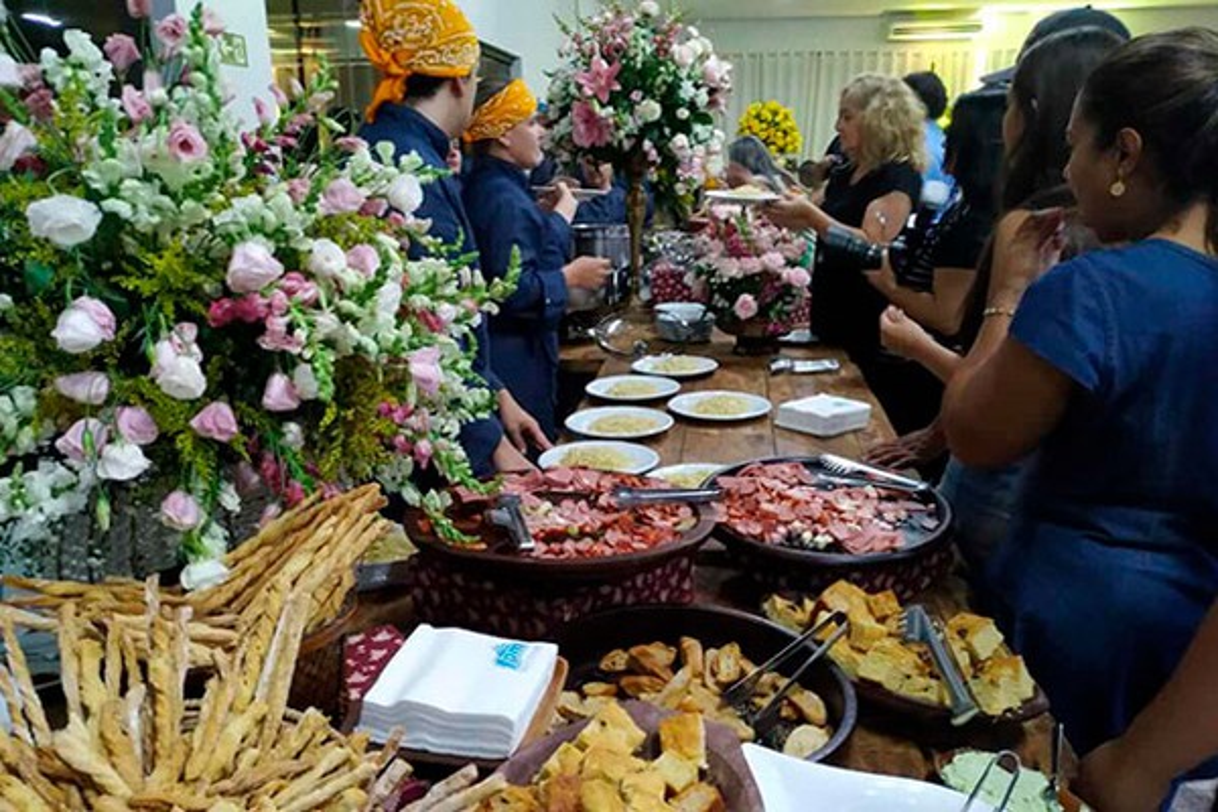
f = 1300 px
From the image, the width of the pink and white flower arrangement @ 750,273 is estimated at 1.1 feet.
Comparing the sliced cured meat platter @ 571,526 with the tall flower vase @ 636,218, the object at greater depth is the tall flower vase.
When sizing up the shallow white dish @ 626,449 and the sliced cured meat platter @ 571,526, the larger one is the sliced cured meat platter.
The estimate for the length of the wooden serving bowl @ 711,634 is 1.2 feet.
